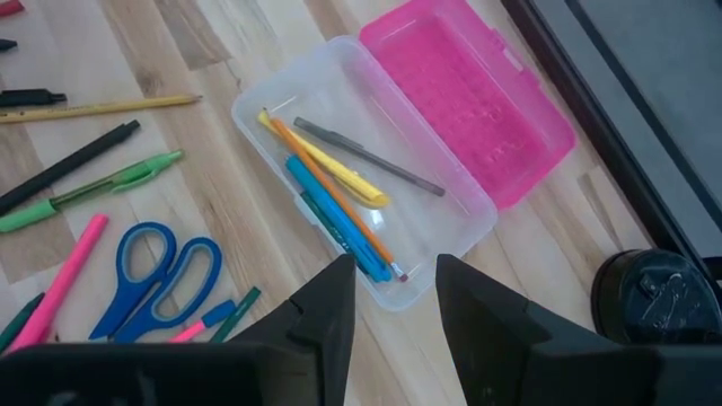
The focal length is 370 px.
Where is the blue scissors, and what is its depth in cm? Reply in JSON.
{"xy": [158, 276], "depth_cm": 27.2}
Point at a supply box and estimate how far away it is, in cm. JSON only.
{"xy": [417, 231], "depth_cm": 33.3}
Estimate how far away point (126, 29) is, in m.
0.32
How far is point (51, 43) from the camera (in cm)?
30.4
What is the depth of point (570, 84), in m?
0.41
